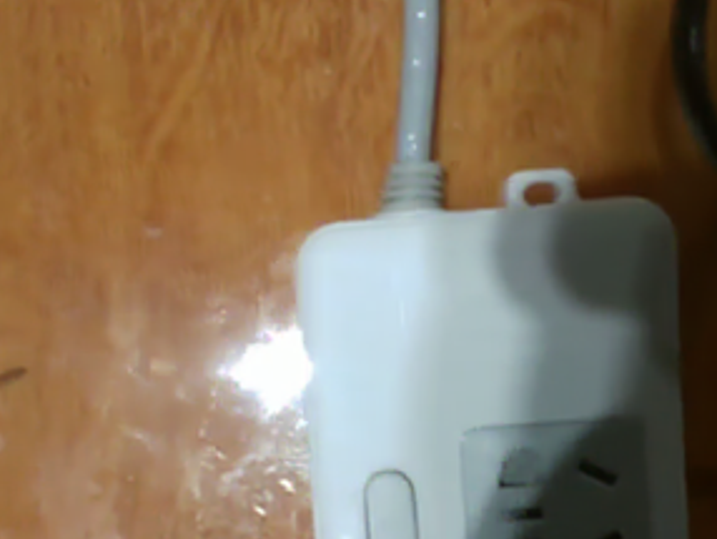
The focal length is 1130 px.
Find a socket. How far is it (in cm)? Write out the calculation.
Position in the image: (555, 477)
Opposite edges: (468, 517), (648, 505)
Size in pixels = √((648 − 468)² + (517 − 505)²) = 180 px
Physical size ≈ 3.3 cm
Depth = focal length × physical size ÷ size in pixels = 1130 × 3.3 ÷ 180 = 20.7 cm
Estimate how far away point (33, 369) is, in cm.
24.5
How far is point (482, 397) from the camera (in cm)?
20.8
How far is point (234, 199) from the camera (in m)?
0.240
